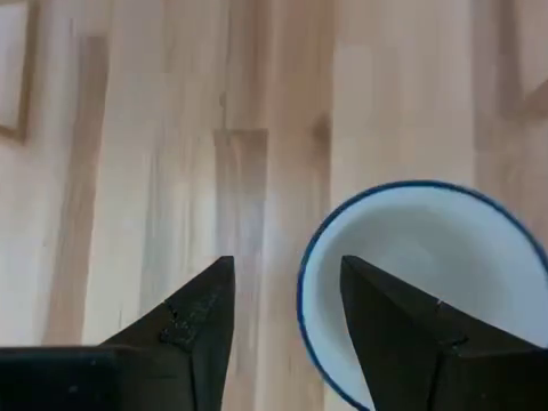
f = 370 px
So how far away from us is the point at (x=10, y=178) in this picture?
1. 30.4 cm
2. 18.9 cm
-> 1.
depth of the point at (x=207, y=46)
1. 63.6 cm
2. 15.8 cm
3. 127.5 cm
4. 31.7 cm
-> 4.
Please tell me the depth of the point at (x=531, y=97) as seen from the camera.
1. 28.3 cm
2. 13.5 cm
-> 1.
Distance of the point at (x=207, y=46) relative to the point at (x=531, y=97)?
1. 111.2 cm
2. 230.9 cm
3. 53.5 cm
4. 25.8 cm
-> 4.
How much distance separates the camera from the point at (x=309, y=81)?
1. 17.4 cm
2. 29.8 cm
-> 2.
